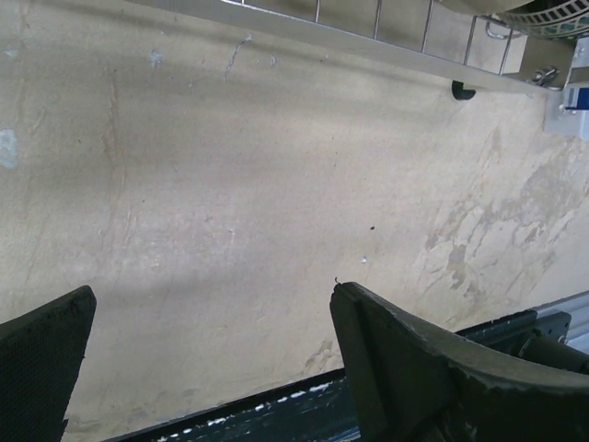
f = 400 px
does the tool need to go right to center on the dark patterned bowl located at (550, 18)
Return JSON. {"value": true}
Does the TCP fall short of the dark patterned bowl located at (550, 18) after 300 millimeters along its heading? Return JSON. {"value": false}
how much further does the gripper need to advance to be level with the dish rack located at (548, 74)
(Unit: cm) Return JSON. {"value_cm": 15.4}
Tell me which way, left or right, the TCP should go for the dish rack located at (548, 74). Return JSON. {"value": "right"}
